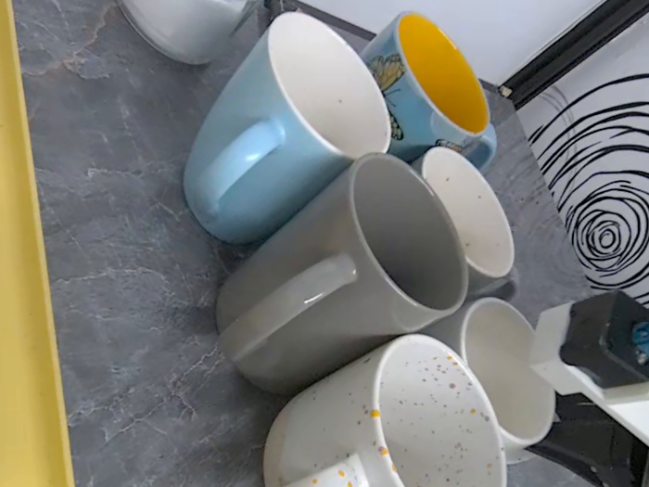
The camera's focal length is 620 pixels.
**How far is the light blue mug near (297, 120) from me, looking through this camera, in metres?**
0.285

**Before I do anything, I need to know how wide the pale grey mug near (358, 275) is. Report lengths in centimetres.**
7.2

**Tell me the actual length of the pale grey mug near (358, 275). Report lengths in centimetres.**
13.2

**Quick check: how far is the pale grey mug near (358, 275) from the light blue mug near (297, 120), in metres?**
0.075

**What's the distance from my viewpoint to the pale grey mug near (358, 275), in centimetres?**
26.6

